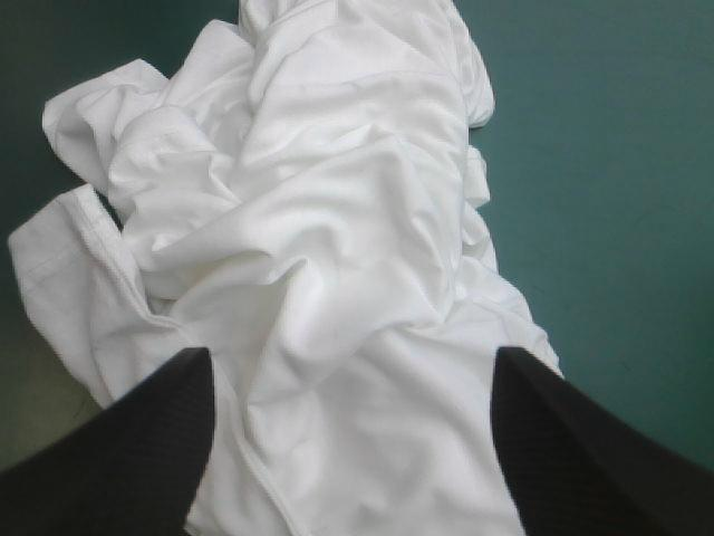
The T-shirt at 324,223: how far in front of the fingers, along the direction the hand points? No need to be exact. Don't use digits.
Eleven centimetres.
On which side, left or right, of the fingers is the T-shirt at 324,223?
Left.
